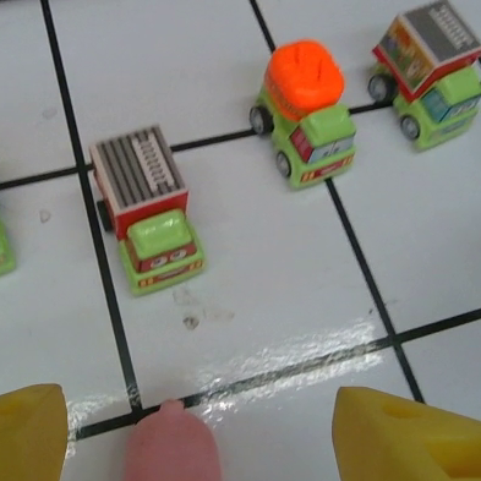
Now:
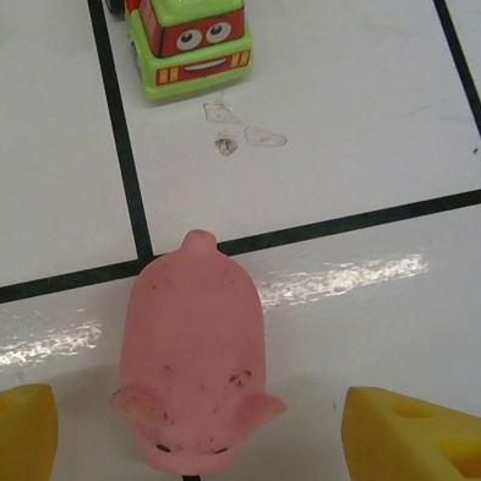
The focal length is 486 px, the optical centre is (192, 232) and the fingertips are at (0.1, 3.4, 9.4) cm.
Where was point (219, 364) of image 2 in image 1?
out of view
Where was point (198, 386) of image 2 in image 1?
out of view
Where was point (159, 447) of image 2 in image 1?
out of view
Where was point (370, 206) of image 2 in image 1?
[296, 358]
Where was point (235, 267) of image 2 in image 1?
[197, 423]
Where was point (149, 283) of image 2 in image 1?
[139, 439]
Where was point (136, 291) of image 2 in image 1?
[130, 445]
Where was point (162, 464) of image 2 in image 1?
out of view
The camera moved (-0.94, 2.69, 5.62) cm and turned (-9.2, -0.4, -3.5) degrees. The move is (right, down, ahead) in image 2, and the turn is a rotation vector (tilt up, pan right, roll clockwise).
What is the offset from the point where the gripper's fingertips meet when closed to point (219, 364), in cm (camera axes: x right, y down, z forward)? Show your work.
Same point in image 1: out of view, so can't triangulate
Estimated depth ~ 9.4 cm
Right of the camera = (x - centre x) * depth / focal length = (219 - 192) * 9.4 / 486 = 0.5 cm
Down from the camera = (y - centre y) * depth / focal length = (364 - 232) * 9.4 / 486 = 2.6 cm
From the fingertips = (right, down, depth) - fingertips = (0.5, 2.6, 9.4) - (0.1, 3.4, 9.4) = (0.4, -0.8, 0.0) cm
Between the fingers? yes
